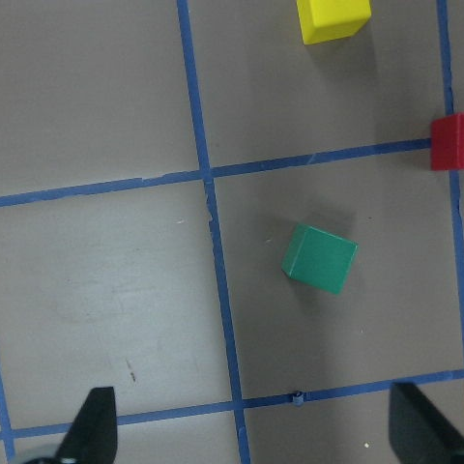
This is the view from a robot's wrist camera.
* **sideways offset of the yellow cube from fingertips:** right by 8.2 centimetres
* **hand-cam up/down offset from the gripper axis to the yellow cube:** up by 21.4 centimetres
